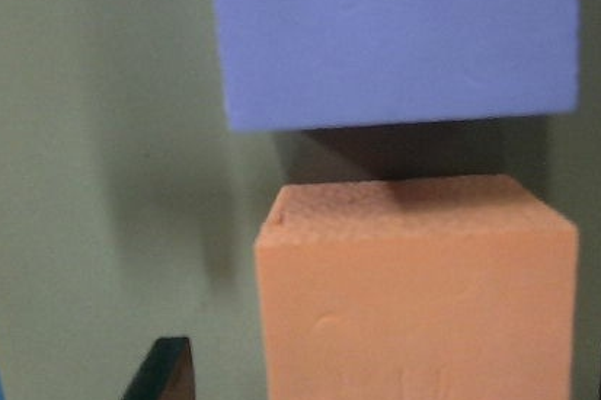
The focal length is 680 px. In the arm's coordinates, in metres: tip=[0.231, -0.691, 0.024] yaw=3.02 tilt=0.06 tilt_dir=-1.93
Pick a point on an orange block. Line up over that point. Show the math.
Orange block: at (418, 296)
Spot straight below the gripper: (397, 350)
Error right in the image ~ 0.002 m
Error up in the image ~ 0.023 m
Image right, in the arm's axes = (cos(yaw), sin(yaw)) = (cos(3.02), sin(3.02)) = (-0.993, 0.121)
Image up, in the arm's axes = (-sin(yaw), cos(yaw)) = (-0.121, -0.993)
Move = error right * image right + error up * image up = 0.002 * (-0.993, 0.121) + 0.023 * (-0.121, -0.993) = (-0.005, -0.023) m
Goal = tip + move = (0.231, -0.691) + (-0.005, -0.023) = (0.226, -0.714) m
Length of the move = sqrt((-0.005)**2 + (-0.023)**2) = 0.024 m
Lined up before moving (within 0.02 m)? 0.024 >= 0.02, so no
